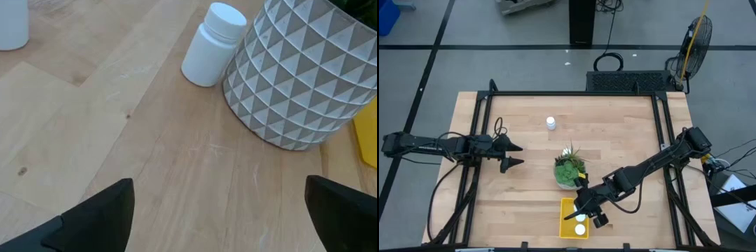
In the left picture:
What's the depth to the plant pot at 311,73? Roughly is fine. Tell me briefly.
Roughly 21 cm from the viewpoint.
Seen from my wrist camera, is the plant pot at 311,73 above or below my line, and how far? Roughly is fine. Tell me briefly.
3 cm up in the wrist view.
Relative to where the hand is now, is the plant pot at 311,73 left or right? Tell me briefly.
Should be right.
